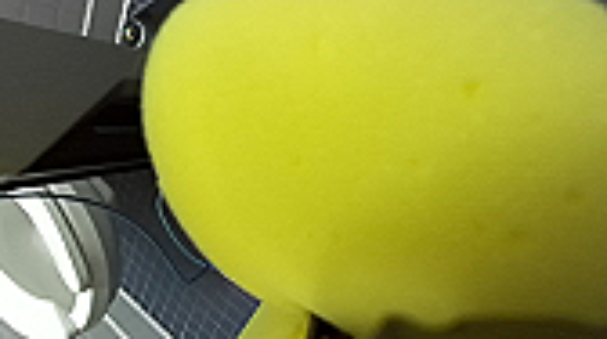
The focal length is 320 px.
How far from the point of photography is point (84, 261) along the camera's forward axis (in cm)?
50.9

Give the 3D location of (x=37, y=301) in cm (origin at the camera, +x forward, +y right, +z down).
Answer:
(56.7, -46.6, 23.4)

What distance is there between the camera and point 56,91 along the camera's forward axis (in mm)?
166

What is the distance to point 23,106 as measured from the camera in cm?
15.5

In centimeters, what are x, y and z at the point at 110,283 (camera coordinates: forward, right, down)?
(53.7, -31.6, 19.0)

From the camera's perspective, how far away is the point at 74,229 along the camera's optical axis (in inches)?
19.82

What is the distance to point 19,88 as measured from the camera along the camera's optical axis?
15.5cm

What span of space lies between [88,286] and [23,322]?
0.653ft

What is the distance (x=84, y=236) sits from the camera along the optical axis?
50.9cm

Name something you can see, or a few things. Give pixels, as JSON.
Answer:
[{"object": "sponge", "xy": [381, 153]}, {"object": "dark tiled floor", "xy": [182, 290]}]

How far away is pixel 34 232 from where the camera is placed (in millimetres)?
641

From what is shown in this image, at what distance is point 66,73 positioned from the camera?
0.17 m
